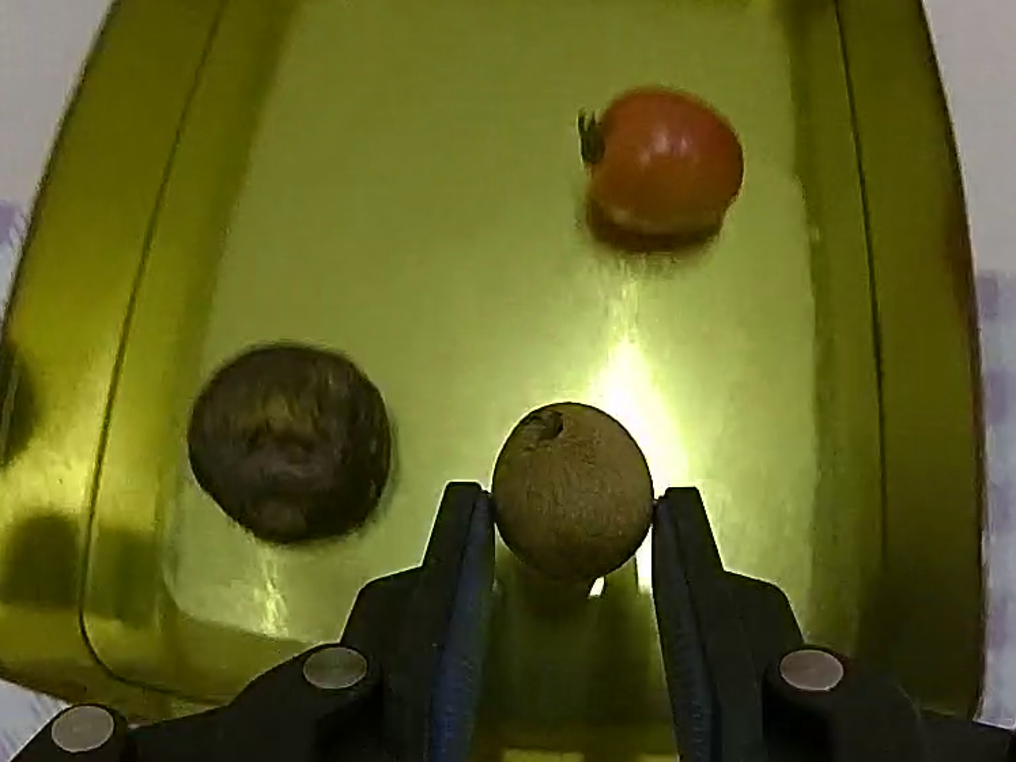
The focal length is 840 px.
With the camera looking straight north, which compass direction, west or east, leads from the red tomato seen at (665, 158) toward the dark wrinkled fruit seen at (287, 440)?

west

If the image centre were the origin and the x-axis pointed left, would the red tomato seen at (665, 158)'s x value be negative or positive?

negative

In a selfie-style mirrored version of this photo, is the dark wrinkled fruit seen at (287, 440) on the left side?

no

